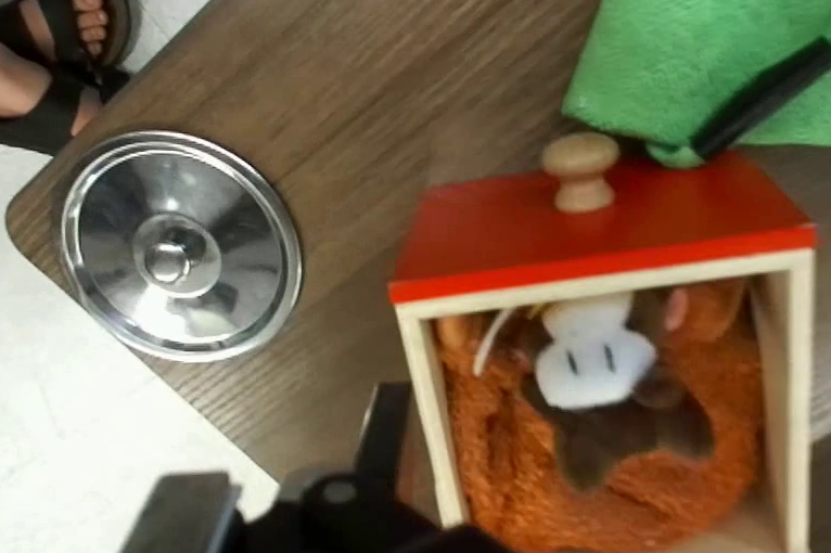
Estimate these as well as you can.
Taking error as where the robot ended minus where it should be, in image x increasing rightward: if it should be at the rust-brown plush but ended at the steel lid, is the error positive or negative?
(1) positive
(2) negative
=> (2)
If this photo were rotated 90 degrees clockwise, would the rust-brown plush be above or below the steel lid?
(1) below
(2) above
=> (1)
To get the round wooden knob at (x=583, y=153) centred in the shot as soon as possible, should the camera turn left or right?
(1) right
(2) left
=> (1)
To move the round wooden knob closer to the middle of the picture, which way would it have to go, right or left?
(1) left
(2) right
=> (1)
